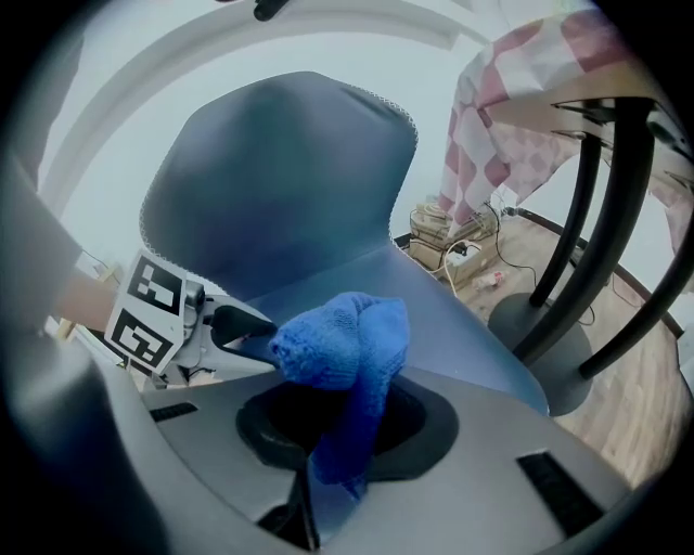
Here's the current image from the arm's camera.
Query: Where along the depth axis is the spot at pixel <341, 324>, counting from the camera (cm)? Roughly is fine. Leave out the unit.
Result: 9
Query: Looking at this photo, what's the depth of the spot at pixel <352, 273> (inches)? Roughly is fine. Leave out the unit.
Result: 12
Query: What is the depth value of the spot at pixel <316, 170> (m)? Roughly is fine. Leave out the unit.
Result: 0.22
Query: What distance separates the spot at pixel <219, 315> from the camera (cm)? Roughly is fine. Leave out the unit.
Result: 19
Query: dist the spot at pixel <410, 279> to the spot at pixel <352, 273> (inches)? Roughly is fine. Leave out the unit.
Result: 4
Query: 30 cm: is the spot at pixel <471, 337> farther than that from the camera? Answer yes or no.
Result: No.
